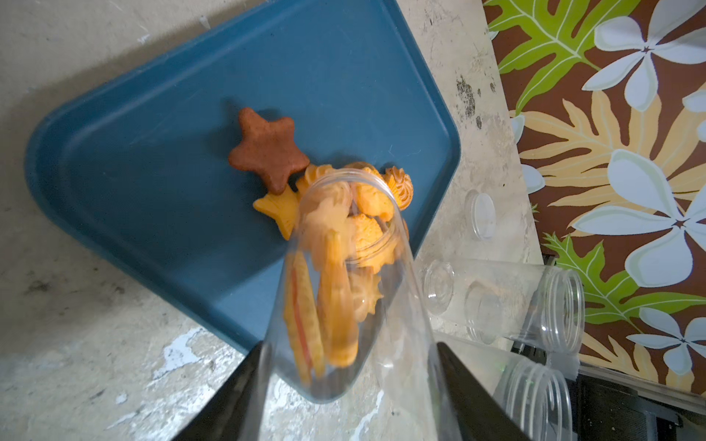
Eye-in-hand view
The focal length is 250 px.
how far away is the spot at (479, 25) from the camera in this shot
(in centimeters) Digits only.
41.3

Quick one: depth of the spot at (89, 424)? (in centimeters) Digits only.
11.2

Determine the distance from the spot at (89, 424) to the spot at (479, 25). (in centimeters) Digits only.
59.4

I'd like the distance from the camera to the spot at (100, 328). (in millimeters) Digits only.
116

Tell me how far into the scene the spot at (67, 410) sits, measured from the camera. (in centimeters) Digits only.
10.8

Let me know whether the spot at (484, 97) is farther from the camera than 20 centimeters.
yes

